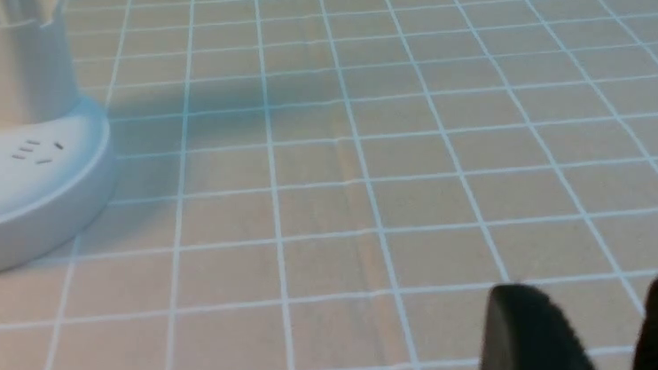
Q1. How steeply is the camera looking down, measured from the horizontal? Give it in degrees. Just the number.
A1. 38

